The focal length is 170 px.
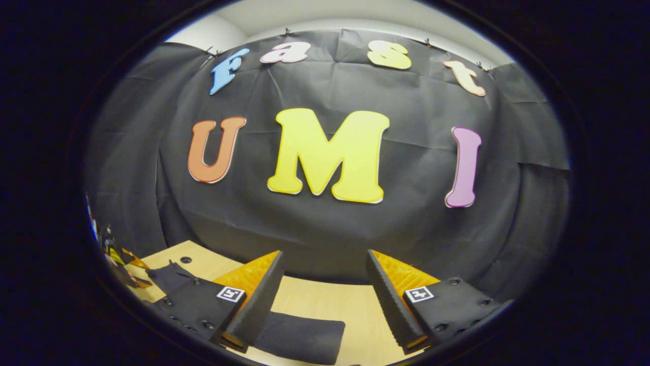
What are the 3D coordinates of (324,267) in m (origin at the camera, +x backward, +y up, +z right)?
(-0.531, -0.333, -0.005)

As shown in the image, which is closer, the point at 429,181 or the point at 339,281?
the point at 429,181

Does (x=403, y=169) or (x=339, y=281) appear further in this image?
(x=339, y=281)

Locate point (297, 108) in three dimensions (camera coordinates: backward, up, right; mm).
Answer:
(-509, 319, -102)

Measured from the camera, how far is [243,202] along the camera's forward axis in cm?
53.9

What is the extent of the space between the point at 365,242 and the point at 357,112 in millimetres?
489

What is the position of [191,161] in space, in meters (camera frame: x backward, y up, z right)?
(-0.546, 0.131, -0.619)

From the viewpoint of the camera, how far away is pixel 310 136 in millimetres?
500

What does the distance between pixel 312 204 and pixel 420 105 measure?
0.563 metres

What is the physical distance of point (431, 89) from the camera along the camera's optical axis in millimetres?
444

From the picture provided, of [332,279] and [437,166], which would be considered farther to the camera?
[332,279]

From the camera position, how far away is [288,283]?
51.9cm

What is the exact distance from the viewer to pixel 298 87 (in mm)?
509

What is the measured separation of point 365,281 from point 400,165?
50.8cm

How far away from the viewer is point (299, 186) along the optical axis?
1.675ft

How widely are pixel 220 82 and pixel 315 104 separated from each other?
0.595 metres

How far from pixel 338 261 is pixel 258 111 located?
0.704 metres

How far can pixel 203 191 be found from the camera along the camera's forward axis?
21.90 inches

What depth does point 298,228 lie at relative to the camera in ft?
1.685

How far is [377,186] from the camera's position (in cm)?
47.6

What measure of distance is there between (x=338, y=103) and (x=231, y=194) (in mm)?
542
